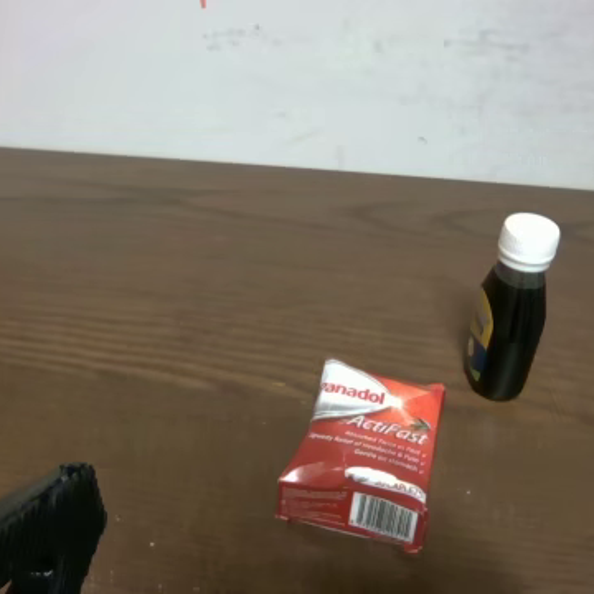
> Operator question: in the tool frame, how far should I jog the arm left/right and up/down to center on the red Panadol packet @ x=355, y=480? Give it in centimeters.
To line the gripper up with the red Panadol packet @ x=355, y=480 in its own frame, it should move 0.7 centimeters right and 10.8 centimeters down.
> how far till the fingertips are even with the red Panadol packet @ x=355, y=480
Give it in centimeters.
In the gripper's forward direction, the gap from the tips to the red Panadol packet @ x=355, y=480 measures 11.0 centimeters.
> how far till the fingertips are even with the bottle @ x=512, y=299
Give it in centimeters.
In the gripper's forward direction, the gap from the tips to the bottle @ x=512, y=299 measures 18.6 centimeters.
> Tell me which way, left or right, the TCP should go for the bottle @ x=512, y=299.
The bottle @ x=512, y=299 lies to the gripper's right.
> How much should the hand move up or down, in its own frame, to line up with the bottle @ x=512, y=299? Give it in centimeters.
For the arm to point straight at the bottle @ x=512, y=299, its up/down shift in gripper coordinates is 5.4 centimeters down.
